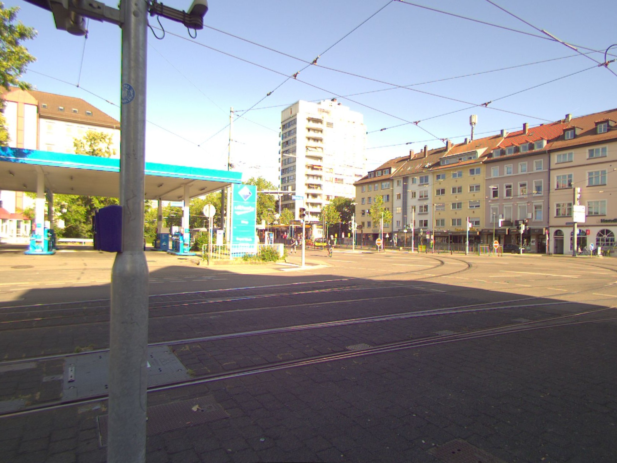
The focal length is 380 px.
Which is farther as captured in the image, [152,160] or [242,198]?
[152,160]

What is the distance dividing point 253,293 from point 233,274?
5218mm

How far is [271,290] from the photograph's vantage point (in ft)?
30.5

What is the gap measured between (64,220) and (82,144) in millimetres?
12086

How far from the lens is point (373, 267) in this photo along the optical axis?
54.5ft

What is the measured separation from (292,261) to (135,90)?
18.6 m

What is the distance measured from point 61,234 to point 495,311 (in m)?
52.2

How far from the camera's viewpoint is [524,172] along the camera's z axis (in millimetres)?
58869

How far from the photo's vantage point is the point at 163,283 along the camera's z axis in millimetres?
10511

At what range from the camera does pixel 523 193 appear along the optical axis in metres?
58.9

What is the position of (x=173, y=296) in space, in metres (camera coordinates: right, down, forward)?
(-2.89, 1.34, 7.99)

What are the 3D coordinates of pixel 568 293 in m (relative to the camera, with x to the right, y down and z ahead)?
(6.50, 1.50, 9.72)

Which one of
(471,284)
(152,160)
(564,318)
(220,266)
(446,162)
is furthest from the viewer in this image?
(446,162)

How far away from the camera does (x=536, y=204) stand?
190 feet

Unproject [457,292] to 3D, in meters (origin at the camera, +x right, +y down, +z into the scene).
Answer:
(3.64, 1.44, 9.41)

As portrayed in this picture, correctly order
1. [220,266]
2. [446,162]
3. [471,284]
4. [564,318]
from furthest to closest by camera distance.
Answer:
[446,162], [220,266], [471,284], [564,318]

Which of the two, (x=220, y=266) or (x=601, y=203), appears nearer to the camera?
(x=220, y=266)

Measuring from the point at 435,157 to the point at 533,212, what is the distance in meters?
22.1

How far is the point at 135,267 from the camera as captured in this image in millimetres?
15182

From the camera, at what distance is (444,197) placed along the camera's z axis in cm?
7081

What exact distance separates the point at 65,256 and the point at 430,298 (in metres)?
17.2

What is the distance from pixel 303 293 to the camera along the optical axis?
862cm

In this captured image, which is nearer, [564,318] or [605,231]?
[564,318]
